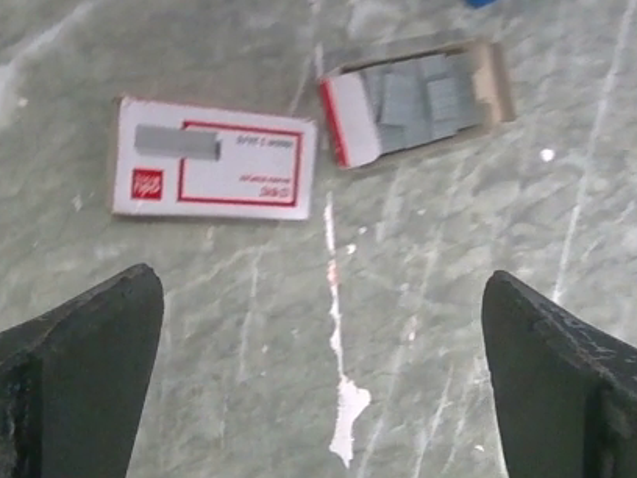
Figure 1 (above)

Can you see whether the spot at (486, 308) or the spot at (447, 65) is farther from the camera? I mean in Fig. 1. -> spot at (447, 65)
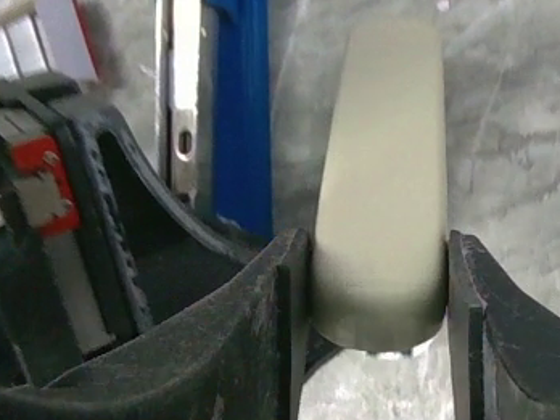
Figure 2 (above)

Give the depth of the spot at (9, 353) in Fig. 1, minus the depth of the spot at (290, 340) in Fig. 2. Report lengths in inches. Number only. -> -1.4
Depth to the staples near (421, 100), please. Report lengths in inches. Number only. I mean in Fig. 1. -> 10.5
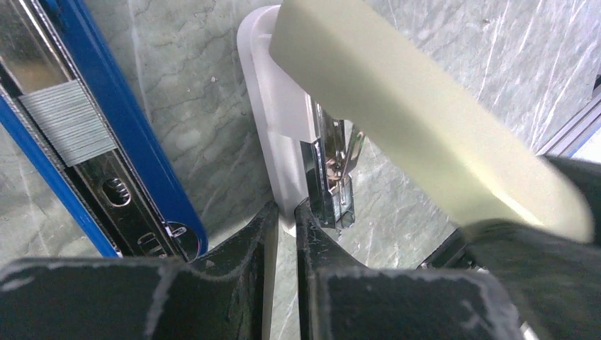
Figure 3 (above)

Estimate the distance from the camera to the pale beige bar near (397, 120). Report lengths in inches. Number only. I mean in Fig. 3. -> 3.1
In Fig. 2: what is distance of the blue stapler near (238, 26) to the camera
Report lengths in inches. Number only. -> 9.8
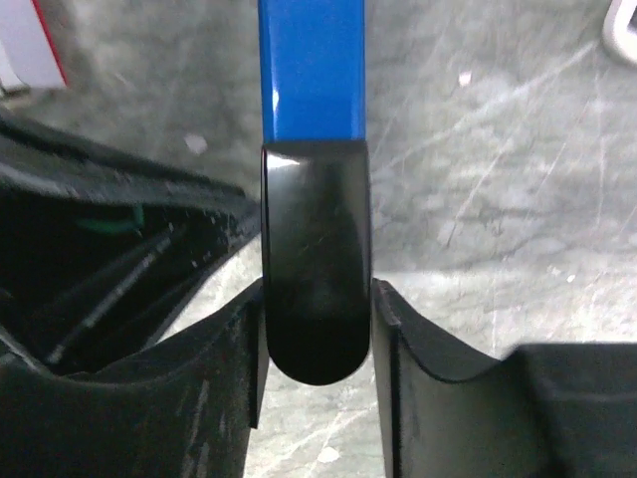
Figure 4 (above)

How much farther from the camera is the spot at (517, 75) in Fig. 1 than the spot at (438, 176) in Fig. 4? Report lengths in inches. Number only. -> 5.5
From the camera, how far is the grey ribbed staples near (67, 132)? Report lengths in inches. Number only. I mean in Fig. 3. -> 3.0
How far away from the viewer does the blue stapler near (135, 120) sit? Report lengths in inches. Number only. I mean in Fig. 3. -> 4.1
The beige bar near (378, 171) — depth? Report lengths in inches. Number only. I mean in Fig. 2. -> 6.1
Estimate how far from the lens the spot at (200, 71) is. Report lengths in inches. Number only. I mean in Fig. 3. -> 4.5
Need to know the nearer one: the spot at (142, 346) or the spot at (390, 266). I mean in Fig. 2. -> spot at (142, 346)
